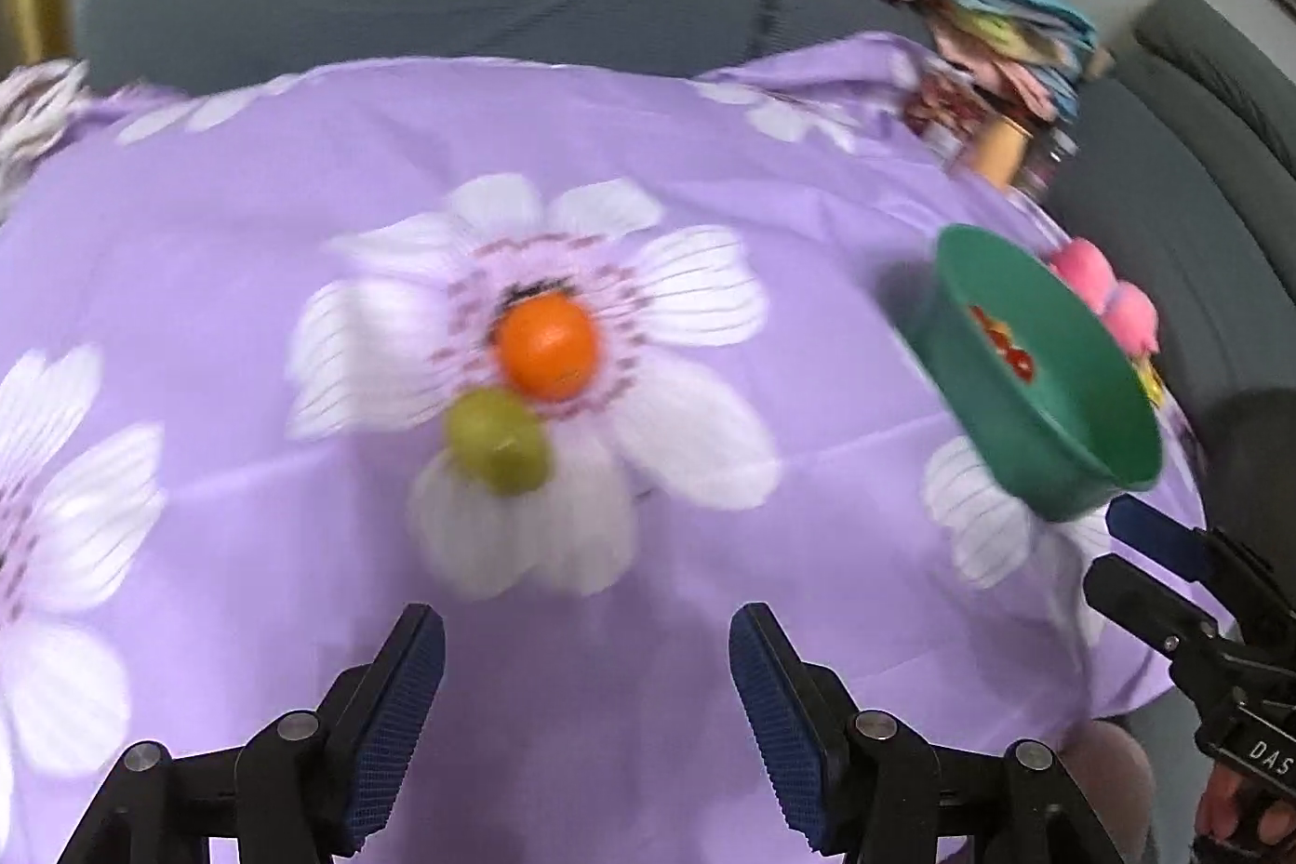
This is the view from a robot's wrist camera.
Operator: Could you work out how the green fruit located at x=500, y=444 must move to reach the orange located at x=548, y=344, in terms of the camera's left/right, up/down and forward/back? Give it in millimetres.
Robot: 15 mm right, 40 mm up, 20 mm forward.
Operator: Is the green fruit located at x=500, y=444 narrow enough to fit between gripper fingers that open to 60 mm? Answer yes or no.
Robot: Yes.
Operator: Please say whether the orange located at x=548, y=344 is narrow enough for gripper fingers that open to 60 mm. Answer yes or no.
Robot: Yes.
